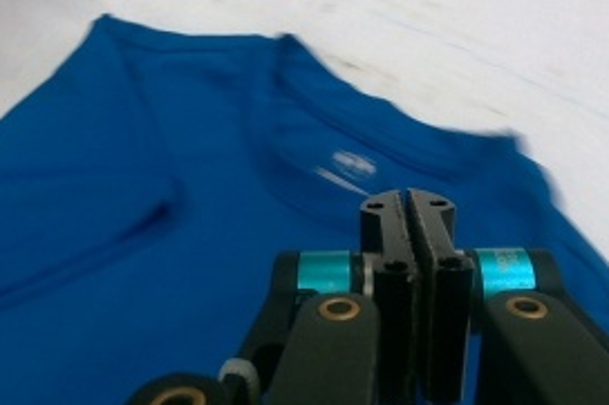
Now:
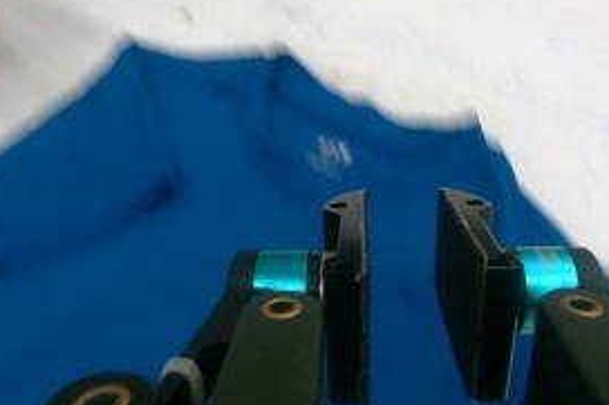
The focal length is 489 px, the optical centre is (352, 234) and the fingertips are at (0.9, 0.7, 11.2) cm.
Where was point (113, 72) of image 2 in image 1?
[85, 50]
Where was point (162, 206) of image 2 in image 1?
[159, 225]
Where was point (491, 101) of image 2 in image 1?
[525, 104]
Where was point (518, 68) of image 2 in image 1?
[554, 62]
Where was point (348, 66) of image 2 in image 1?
[362, 53]
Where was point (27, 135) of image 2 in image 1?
out of view
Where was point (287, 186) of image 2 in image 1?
[302, 204]
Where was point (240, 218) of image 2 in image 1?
[250, 241]
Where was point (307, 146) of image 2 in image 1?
[322, 153]
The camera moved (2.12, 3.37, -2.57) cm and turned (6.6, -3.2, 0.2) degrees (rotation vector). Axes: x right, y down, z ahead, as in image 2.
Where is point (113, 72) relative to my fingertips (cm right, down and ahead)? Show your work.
In image 1: (85, 50)
Lens distortion: small
Corrected for the turn = (85, 50) rotated by (-6.6, 3.2, -0.2) degrees = (127, 117)
Shift in y = 117 - 72 = 45 px
Pixels from centre = 117 - 234 = -117 px
Depth = (focal length * move down - pixels from centre * move ahead) / shift = (489 * 3.37 - (-117) * (-2.57)) / 45 = (1647.93 - 300.69) / 45 = 1347.24 / 45 = 29.9 cm
Right of the camera ~ -14.9 cm
Down from the camera ~ -10.0 cm
Offset = (right, down, depth) - fingertips = (-14.9, -10.0, 29.9) - (0.9, 0.7, 11.2) = (-15.8, -10.7, 18.7) cm
If I closed now, would that point be between the fingertips? no
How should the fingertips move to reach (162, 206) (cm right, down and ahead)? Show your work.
In image 1: (159, 225)
Lens distortion: small
Corrected for the turn = (159, 225) rotated by (-6.6, 3.2, -0.2) degrees = (189, 282)
Shift in y = 282 - 206 = 76 px
Pixels from centre = 282 - 234 = 48 px
Depth = (focal length * move down - pixels from centre * move ahead) / shift = (489 * 3.37 - 48 * (-2.57)) / 76 = (1647.93 - (-123.36)) / 76 = 1771.29 / 76 = 23.3 cm
Right of the camera = (x - centre x) * depth / focal length = (162 - 352) * 23.3 / 489 = -9.1 cm
Down from the camera = (y - centre y) * depth / focal length = (206 - 234) * 23.3 / 489 = -1.3 cm
Offset = (right, down, depth) - fingertips = (-9.1, -1.3, 23.3) - (0.9, 0.7, 11.2) = (-10.0, -2.0, 12.1) cm
If I closed now, would that point be between the fingertips? no
